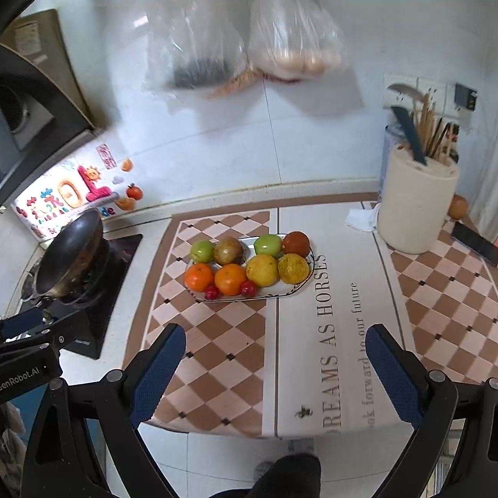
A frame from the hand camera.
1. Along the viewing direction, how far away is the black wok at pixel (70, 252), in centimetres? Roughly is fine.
That's 56 centimetres.
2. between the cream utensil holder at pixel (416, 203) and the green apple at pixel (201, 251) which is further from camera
I'd go with the green apple.
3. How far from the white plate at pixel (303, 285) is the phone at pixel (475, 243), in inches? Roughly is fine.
About 18 inches, straight-line.
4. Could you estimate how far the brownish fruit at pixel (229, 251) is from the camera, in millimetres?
The brownish fruit at pixel (229, 251) sits about 472 millimetres away.
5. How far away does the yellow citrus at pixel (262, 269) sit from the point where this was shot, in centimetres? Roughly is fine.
Approximately 43 centimetres.
